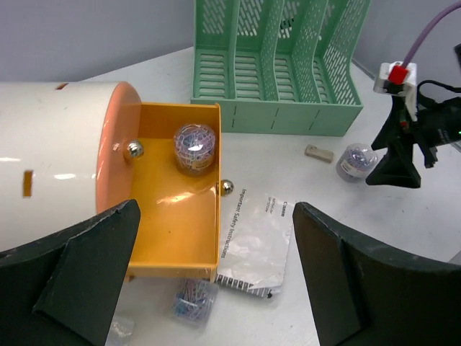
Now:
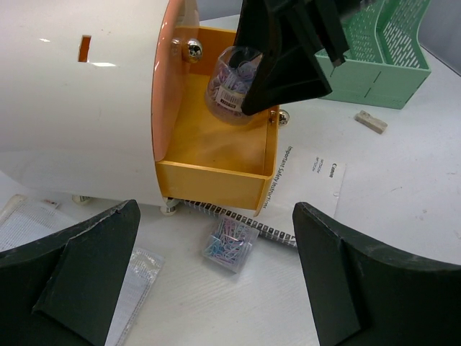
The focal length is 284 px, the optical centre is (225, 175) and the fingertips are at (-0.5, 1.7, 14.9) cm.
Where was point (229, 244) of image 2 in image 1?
[192, 304]
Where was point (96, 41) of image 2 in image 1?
[38, 174]
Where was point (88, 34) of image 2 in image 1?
[30, 168]
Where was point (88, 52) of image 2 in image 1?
[32, 186]
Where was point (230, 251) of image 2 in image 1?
[194, 311]
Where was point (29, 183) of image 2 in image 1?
out of view
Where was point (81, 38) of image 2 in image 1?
[24, 173]
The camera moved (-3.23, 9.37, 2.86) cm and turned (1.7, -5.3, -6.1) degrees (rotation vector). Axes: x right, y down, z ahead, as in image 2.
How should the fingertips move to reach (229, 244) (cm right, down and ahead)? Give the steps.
Match in image 1: (192, 304)
Lens distortion: small
Without the rotation = (192, 304) rotated by (-1.7, 5.3, 6.1) degrees = (204, 310)
Parallax in y = 310 − 244 = 66 px
Pixels from centre = 310 − 175 = 135 px
Depth = (focal length × move down − pixels from centre × move ahead) / parallax = (284 × 9.37 − 135 × 2.86) / 66 = (2661.08 − 386.1) / 66 = 2274.98 / 66 = 34.5 cm
Right of the camera = (x − centre x) × depth / focal length = (229 − 225) × 34.5 / 284 = 0.5 cm
Down from the camera = (y − centre y) × depth / focal length = (244 − 175) × 34.5 / 284 = 8.4 cm
Offset = (right, down, depth) − fingertips = (0.5, 8.4, 34.5) − (-0.5, 1.7, 14.9) = (1.0, 6.7, 19.6) cm
Would closing now pinch that exact spot? no
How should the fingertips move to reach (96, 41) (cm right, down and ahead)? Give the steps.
Match in image 1: (38, 174)
Lens distortion: small
Without the rotation = (38, 174) rotated by (-1.7, 5.3, 6.1) degrees = (74, 165)
Parallax in y = 165 − 41 = 124 px
Pixels from centre = 165 − 175 = -10 px
Depth = (focal length × move down − pixels from centre × move ahead) / parallax = (284 × 9.37 − (-10) × 2.86) / 124 = (2661.08 − (-28.6)) / 124 = 2689.68 / 124 = 21.7 cm
Right of the camera ≈ -9.9 cm
Down from the camera ≈ -10.4 cm
Offset = (right, down, depth) − fingertips = (-9.9, -10.4, 21.7) − (-0.5, 1.7, 14.9) = (-9.4, -12.1, 6.8) cm
Would closing now pinch that exact spot? no
